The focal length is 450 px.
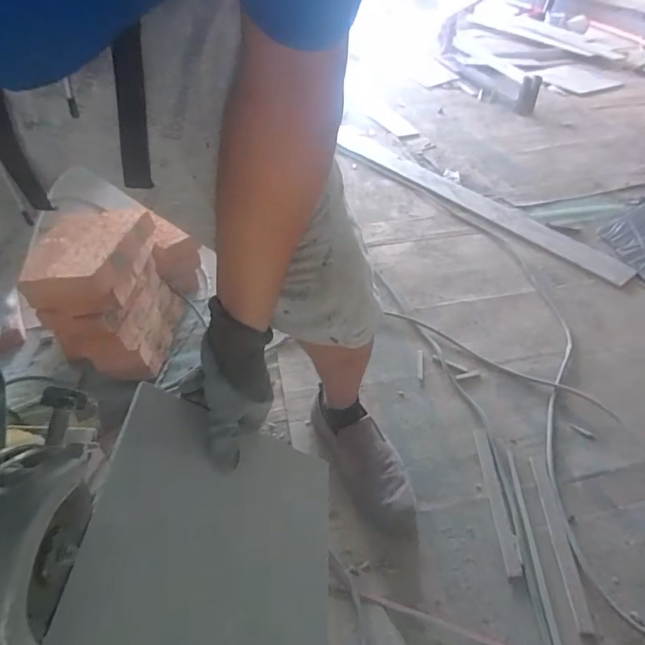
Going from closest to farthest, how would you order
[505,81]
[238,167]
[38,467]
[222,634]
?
[38,467], [238,167], [222,634], [505,81]

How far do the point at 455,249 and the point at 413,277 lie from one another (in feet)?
0.58

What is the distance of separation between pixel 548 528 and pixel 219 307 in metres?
0.65

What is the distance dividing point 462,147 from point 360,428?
52.52 inches

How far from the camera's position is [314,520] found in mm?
528

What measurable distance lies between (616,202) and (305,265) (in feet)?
4.75

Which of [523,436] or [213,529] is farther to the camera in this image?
[523,436]

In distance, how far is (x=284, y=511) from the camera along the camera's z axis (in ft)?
1.75

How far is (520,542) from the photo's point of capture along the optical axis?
0.71m

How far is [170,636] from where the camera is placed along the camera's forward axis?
48.3cm

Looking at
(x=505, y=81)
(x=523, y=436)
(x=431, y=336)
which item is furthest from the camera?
(x=505, y=81)

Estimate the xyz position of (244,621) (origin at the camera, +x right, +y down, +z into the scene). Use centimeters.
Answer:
(-8.3, 31.8, 49.9)

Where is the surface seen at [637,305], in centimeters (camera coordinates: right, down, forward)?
(75.3, -4.4, 106.0)

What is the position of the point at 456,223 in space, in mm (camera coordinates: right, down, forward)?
(408, -304, 1339)

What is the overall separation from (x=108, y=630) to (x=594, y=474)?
0.77 meters

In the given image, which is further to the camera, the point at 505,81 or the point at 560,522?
the point at 505,81

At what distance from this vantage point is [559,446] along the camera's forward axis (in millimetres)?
830

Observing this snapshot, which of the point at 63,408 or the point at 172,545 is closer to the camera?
the point at 63,408

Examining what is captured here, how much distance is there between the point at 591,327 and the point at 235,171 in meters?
0.98

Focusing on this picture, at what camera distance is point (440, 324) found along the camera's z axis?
1051 millimetres

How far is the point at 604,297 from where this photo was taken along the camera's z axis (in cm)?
108.7

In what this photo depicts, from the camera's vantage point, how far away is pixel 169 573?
497 millimetres

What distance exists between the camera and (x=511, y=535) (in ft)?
2.37
